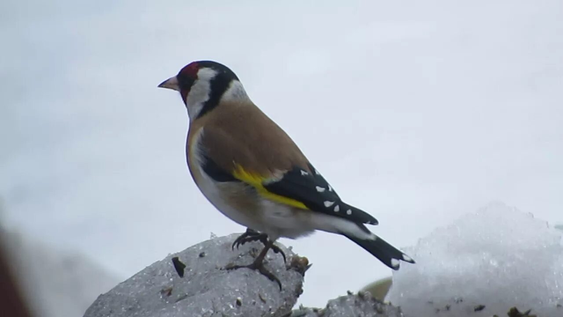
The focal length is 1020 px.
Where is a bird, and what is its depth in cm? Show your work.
Position in the image: (261, 171)
Edge pixels: (169, 78), (397, 268)
Apparent size = √((397 − 169)² + (268 − 78)²) = 297 px
Physical size ≈ 11.3 cm
Distance = focal length × physical size / apparent size = 1020 × 11.3 / 297 = 38.8 cm
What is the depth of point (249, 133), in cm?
39.9
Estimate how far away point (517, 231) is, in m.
0.41
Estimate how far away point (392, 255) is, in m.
0.37
